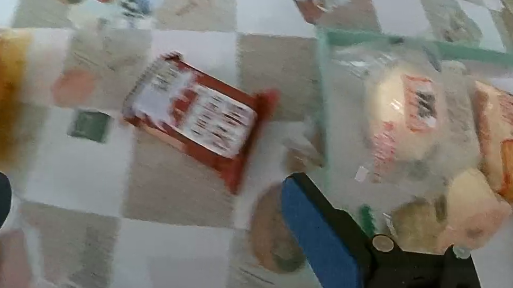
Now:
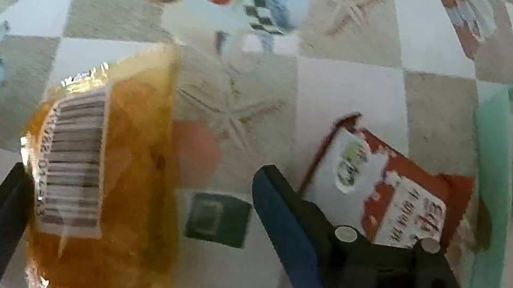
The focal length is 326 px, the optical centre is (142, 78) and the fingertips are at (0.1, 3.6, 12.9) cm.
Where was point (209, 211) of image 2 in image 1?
[82, 120]
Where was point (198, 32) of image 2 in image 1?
[88, 19]
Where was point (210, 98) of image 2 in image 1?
[91, 56]
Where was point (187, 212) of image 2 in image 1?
[69, 121]
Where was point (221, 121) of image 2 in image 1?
[97, 69]
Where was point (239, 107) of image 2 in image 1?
[110, 61]
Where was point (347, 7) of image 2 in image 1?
out of view
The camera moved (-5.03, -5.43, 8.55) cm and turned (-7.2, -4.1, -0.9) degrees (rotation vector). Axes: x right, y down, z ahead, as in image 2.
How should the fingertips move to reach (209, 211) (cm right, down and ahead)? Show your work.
Same point in image 1: (82, 120)
Lens distortion: noticeable, but triangulation still works here
Corrected for the turn = (82, 120) rotated by (7.2, 4.1, 0.9) degrees = (106, 78)
Disparity in y = 78 - 211 = -133 px
Pixels from centre = 78 - 78 = 0 px
Depth = (focal length * move down - pixels from centre * move ahead) / disparity = (326 * (-5.43) - 0 * 8.55) / (-133) = (-1770.18 - 0) / (-133) = -1770.18 / (-133) = 13.3 cm
Right of the camera ~ 2.9 cm
Down from the camera ~ 5.9 cm
Offset = (right, down, depth) - fingertips = (2.9, 5.9, 13.3) - (0.1, 3.6, 12.9) = (2.8, 2.3, 0.4) cm
Between the fingers? no
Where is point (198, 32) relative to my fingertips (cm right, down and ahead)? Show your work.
Same point in image 1: (88, 19)
Lens distortion: small
Corrected for the turn = (88, 19) rotated by (7.2, 4.1, 0.9) degrees = (112, -24)
Disparity in x = 112 - 198 = -86 px
Pixels from centre = 112 - 142 = -30 px
Depth = (focal length * move right - pixels from centre * move ahead) / disparity = (326 * (-5.03) - (-30) * 8.55) / (-86) = (-1639.78 - (-256.5)) / (-86) = -1383.28 / (-86) = 16.1 cm
Right of the camera = (x - centre x) * depth / focal length = (198 - 142) * 16.1 / 326 = 2.8 cm
Down from the camera = (y - centre y) * depth / focal length = (32 - 78) * 16.1 / 326 = -2.3 cm
Offset = (right, down, depth) - fingertips = (2.8, -2.3, 16.1) - (0.1, 3.6, 12.9) = (2.7, -5.9, 3.2) cm
Between the fingers? no
